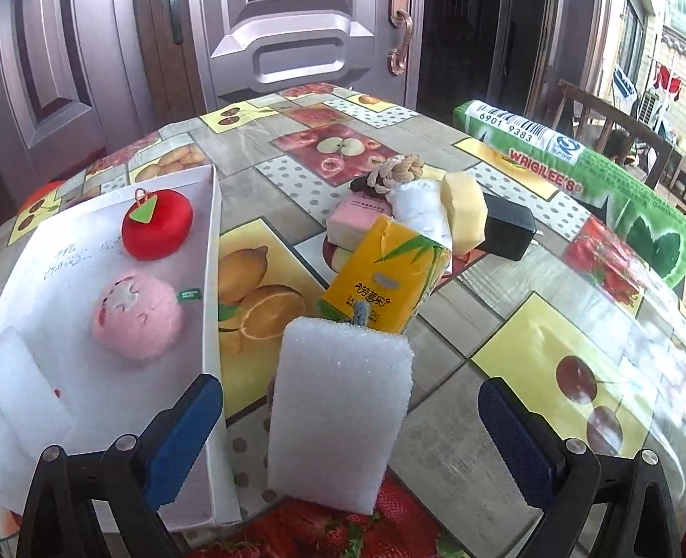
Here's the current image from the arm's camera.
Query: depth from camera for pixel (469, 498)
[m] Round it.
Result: 0.13 m.
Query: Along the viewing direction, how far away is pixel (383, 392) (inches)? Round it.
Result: 4 in.
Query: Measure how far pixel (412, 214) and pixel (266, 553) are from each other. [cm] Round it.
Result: 23 cm.
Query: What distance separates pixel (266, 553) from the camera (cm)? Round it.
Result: 11 cm.
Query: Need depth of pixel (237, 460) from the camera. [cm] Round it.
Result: 14 cm.
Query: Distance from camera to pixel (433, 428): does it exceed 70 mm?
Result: Yes.
